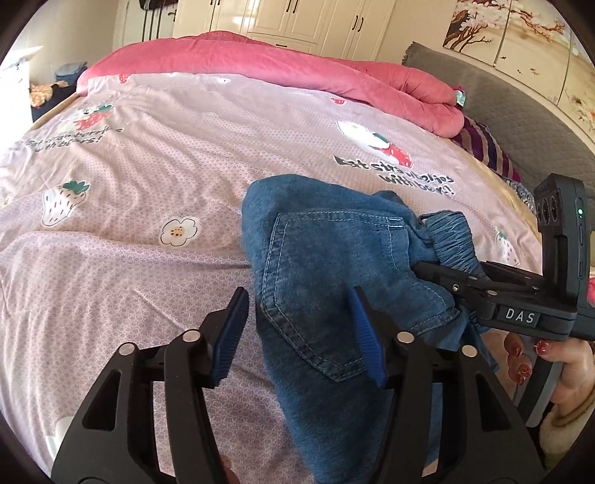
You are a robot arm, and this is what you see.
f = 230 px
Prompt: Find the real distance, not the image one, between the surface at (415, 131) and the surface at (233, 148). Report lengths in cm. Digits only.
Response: 53.4

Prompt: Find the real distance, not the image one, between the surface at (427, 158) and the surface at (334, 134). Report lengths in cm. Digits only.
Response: 22.6

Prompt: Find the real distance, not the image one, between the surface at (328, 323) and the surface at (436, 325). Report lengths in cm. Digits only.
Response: 6.2

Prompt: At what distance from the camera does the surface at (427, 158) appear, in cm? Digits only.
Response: 42.0

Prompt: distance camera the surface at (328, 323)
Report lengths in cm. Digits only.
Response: 10.5

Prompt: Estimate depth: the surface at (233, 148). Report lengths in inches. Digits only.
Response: 10.2

